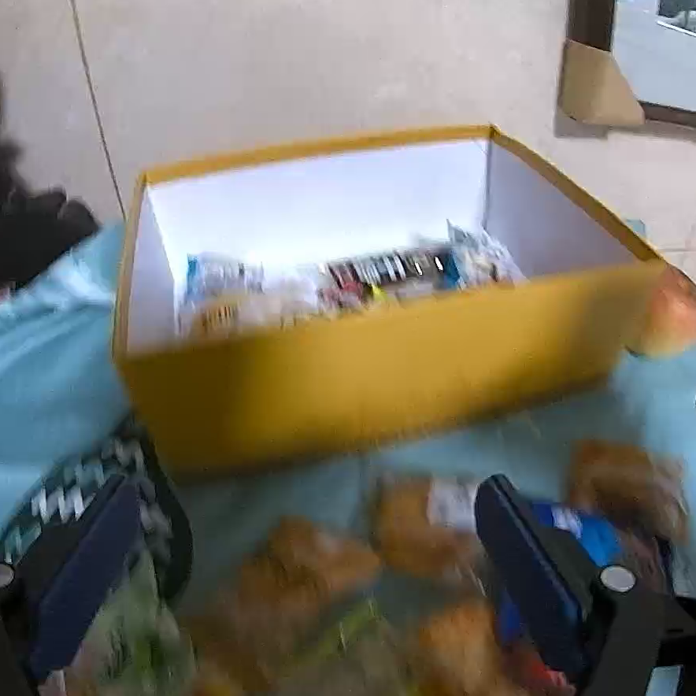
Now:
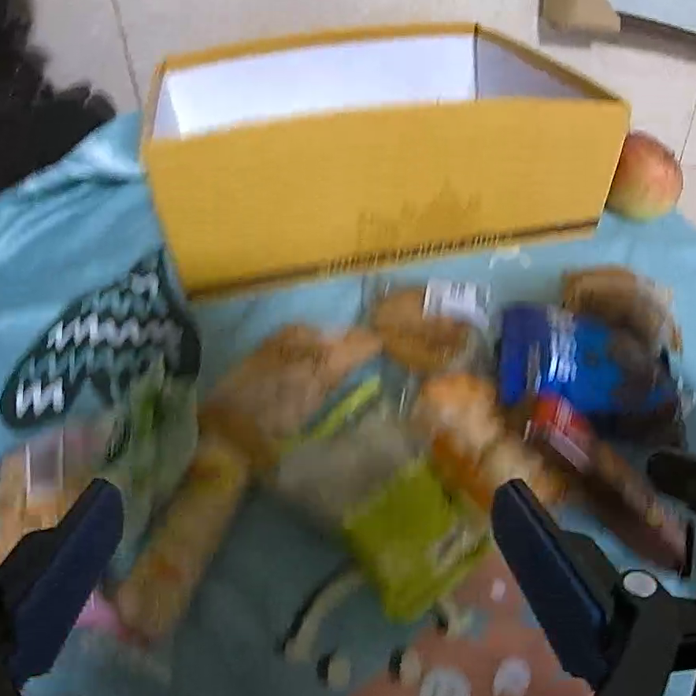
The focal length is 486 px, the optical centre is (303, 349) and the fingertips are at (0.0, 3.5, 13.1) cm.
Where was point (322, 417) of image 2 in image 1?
[318, 638]
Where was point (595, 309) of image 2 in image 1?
[603, 501]
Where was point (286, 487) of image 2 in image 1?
out of view
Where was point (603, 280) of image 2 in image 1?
[614, 469]
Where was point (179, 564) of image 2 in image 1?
out of view
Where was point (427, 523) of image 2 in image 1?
out of view
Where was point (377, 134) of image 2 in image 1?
[388, 337]
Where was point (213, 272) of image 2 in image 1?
[202, 461]
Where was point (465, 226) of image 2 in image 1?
[474, 403]
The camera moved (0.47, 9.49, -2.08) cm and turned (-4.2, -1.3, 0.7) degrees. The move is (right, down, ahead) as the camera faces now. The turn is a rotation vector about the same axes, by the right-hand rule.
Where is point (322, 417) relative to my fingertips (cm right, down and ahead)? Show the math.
In image 1: (318, 638)
Lens distortion: too large to triangulate
Depth ≈ 24.1 cm
Right of the camera = (x - centre x) · depth / focal length = (322 - 303) · 24.1 / 486 = 0.9 cm
Down from the camera = (y - centre y) · depth / focal length = (417 - 349) · 24.1 / 486 = 3.4 cm
Offset = (right, down, depth) - fingertips = (0.9, 3.4, 24.1) - (0.0, 3.5, 13.1) = (0.9, -0.1, 11.0) cm
Between the fingers? no
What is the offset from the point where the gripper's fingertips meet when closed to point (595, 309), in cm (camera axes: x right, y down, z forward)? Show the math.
In image 1: (603, 501)
Lens distortion: too large to triangulate
Depth ≈ 26.1 cm
Right of the camera ≈ 18.1 cm
Down from the camera ≈ -2.5 cm
Offset = (right, down, depth) - fingertips = (18.1, -2.5, 26.1) - (0.0, 3.5, 13.1) = (18.1, -6.0, 13.0) cm
Between the fingers? no
